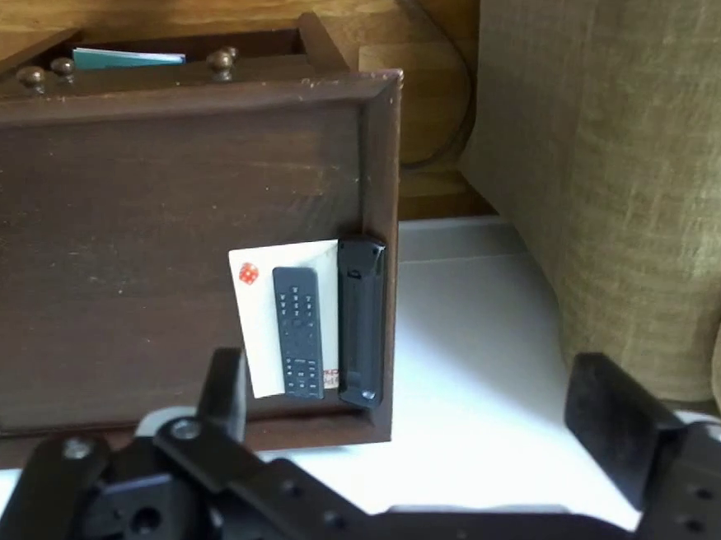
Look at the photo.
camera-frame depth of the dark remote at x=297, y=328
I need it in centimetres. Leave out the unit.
62.6
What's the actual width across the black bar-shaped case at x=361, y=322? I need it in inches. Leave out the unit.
1.8
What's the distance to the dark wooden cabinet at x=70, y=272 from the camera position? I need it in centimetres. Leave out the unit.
62.2
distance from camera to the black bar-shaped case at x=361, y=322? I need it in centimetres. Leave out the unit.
61.6
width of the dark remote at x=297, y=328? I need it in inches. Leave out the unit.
1.7
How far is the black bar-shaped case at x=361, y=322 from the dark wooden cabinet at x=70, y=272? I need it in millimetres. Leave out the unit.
303
